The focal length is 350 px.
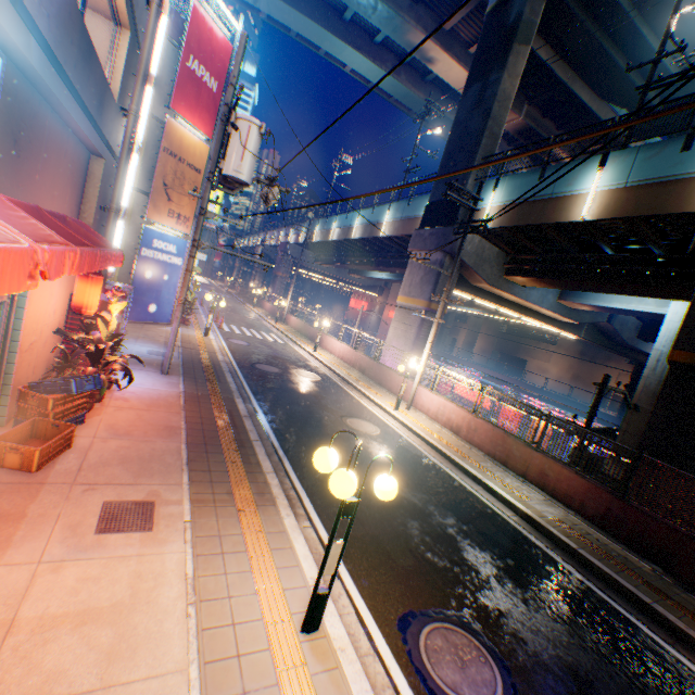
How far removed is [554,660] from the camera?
4859 millimetres

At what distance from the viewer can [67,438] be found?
229 inches

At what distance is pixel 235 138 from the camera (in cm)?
940

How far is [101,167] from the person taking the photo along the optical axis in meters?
8.62

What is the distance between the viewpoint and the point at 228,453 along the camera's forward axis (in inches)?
288

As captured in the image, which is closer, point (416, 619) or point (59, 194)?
point (416, 619)

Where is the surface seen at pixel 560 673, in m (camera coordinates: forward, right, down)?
(4.68, 2.88, 4.40)

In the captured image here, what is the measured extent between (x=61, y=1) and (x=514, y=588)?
36.5 ft

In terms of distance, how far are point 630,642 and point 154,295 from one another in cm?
1918

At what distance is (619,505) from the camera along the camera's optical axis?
873cm

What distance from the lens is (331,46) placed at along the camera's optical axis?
27938mm

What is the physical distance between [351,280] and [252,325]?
25.3m

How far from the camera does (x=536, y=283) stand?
19656mm

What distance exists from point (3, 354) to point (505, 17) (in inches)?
1014

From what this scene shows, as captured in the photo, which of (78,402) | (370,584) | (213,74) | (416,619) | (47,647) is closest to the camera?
(47,647)

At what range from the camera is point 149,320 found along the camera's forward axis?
16.9 m

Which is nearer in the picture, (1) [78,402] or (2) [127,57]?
(1) [78,402]

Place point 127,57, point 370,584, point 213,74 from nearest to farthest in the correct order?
point 370,584
point 127,57
point 213,74

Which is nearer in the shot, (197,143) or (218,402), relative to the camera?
(218,402)

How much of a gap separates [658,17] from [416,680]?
32.4 m

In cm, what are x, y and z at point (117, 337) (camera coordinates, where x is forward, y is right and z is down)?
(794, -525, -24)

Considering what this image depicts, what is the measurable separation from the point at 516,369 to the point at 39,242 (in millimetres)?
68066

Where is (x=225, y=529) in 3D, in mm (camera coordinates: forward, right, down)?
(5172, -1818, 2707)
